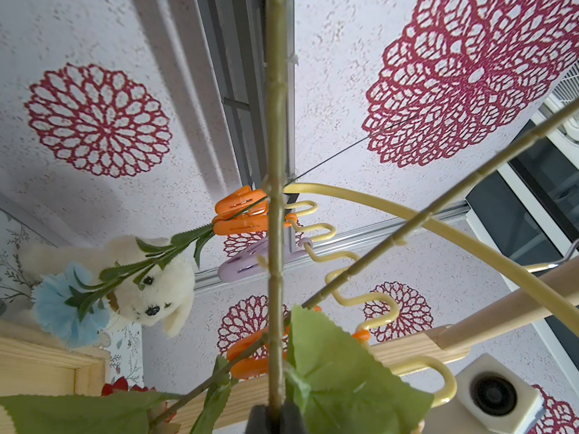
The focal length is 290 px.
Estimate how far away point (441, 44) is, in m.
0.424
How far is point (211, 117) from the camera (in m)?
0.434
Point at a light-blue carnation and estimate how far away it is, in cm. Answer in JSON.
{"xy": [65, 307], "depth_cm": 33.5}
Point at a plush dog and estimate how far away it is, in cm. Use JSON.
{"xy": [151, 285], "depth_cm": 37.4}
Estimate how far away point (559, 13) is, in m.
0.431
